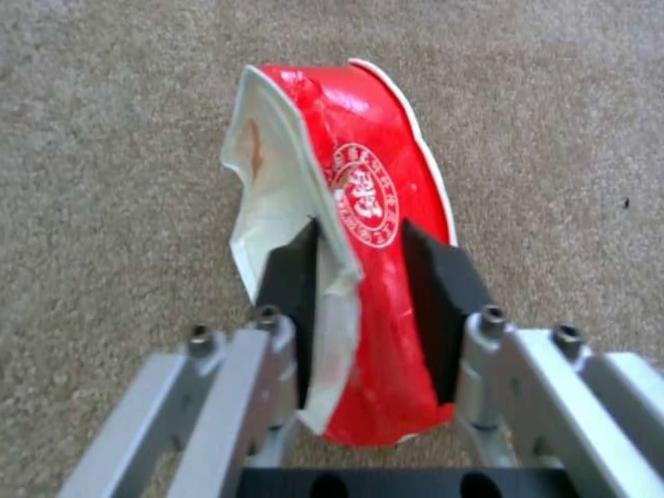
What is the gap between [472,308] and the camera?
0.087 metres

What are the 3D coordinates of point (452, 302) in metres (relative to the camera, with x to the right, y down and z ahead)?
(0.032, 0.010, 0.088)

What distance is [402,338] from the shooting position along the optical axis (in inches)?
5.19

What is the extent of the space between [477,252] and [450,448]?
0.081 meters

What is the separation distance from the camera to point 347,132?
143 mm

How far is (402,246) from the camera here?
0.135 meters

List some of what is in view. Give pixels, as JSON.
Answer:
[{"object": "crushed red bowl", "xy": [360, 227]}]

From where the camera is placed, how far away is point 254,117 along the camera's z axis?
13.2 cm

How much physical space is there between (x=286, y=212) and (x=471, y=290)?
0.243 feet

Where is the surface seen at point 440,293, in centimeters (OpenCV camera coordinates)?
(3.1, 0.9, 9.5)

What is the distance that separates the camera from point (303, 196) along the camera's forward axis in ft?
0.425

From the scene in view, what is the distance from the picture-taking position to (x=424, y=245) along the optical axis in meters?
0.111

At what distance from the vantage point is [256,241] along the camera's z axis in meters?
0.139

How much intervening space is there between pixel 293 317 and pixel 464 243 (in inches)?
5.44
